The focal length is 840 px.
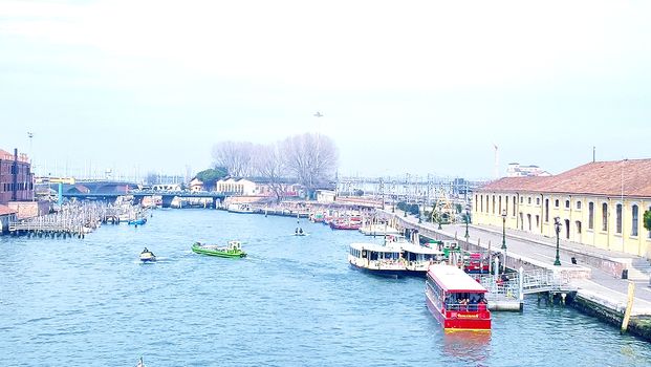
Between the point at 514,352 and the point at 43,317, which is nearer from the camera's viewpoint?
the point at 514,352

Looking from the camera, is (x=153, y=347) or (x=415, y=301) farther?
(x=415, y=301)

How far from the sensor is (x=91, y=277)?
2239 inches

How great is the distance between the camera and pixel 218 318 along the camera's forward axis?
4188 cm

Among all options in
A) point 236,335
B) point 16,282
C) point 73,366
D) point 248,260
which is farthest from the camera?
point 248,260

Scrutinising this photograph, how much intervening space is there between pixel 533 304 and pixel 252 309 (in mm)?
14743

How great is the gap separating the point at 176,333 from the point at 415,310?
12.9m

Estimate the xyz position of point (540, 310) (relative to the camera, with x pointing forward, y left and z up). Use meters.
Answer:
(41.97, -10.77, -6.38)

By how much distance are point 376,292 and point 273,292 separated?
6293 millimetres

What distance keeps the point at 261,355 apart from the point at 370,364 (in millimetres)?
4572

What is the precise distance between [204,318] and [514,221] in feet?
133

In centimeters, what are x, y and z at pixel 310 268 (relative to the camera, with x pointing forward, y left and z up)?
(6303, 110, -643)

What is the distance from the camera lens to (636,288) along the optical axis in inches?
1609

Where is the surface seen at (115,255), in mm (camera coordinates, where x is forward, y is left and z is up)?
(72625, 18181, -6227)

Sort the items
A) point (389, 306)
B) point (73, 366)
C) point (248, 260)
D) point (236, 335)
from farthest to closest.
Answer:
1. point (248, 260)
2. point (389, 306)
3. point (236, 335)
4. point (73, 366)

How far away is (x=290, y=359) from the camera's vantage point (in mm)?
33500

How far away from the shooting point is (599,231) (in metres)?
55.5

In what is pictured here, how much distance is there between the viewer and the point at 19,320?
41.0 metres

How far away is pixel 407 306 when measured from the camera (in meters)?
45.3

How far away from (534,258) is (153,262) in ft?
100

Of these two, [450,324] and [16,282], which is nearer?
[450,324]

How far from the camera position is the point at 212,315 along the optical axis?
140ft

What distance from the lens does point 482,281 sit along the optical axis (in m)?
46.9
